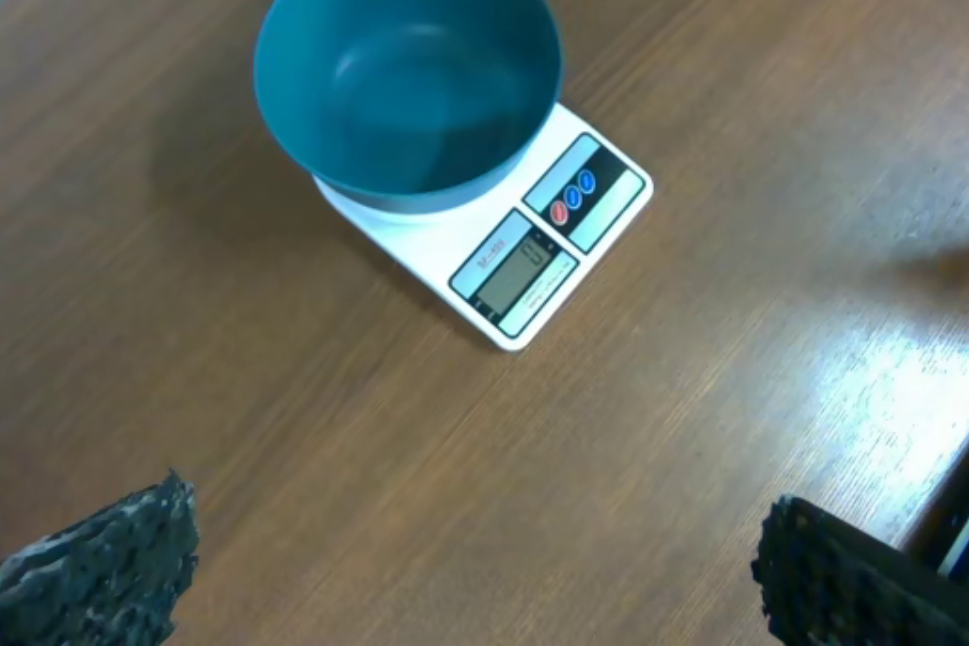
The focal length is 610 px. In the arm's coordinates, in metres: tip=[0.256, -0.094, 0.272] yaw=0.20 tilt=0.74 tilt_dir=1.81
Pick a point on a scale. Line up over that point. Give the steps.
Scale: at (506, 250)
Spot straight below the gripper: (499, 498)
Offset right in the image ≈ 0.003 m
Offset up in the image ≈ 0.151 m
Image right, in the arm's axes = (cos(yaw), sin(yaw)) = (cos(0.20), sin(0.20)) = (0.980, 0.199)
Image up, in the arm's axes = (-sin(yaw), cos(yaw)) = (-0.199, 0.980)
Move = offset right × image right + offset up × image up = 0.003 × (0.980, 0.199) + 0.151 × (-0.199, 0.980) = (-0.027, 0.149) m
Target = tip + move = (0.256, -0.094) + (-0.027, 0.149) = (0.229, 0.055) m
Distance to move = √((-0.027)² + 0.149²) = 0.151 m
Lined up before moving (within 0.02 m)? 0.151 ≥ 0.02, so no
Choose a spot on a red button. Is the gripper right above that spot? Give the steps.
Red button: at (558, 213)
Spot straight below the gripper: (499, 498)
Offset right in the image ≈ 0.037 m
Offset up in the image ≈ 0.178 m
Image right, in the arm's axes = (cos(yaw), sin(yaw)) = (cos(0.20), sin(0.20)) = (0.980, 0.199)
Image up, in the arm's axes = (-sin(yaw), cos(yaw)) = (-0.199, 0.980)
Move = offset right × image right + offset up × image up = 0.037 × (0.980, 0.199) + 0.178 × (-0.199, 0.980) = (0.001, 0.182) m
Target = tip + move = (0.256, -0.094) + (0.001, 0.182) = (0.257, 0.088) m
Distance to move = √(0.001² + 0.182²) = 0.182 m
Lined up (within 0.02 m)? 0.182 ≥ 0.02, so no
